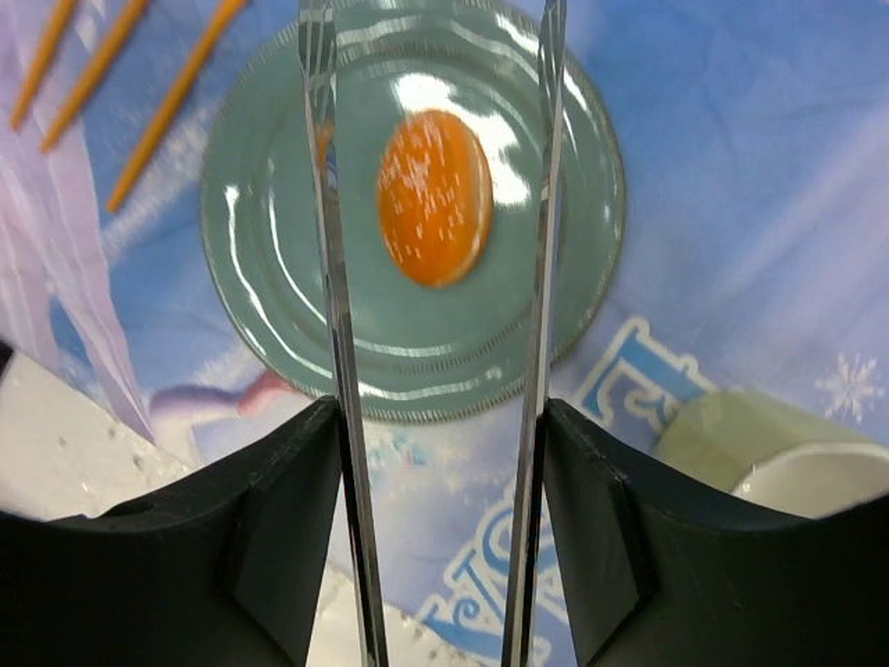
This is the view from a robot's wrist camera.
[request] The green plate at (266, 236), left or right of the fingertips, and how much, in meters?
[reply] left by 0.097 metres
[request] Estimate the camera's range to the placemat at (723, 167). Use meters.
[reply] 0.272 metres
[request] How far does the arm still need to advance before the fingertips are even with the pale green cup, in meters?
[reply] 0.032 metres
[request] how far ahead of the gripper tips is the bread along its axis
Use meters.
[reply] 0.123 metres
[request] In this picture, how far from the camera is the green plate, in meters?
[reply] 0.301 metres
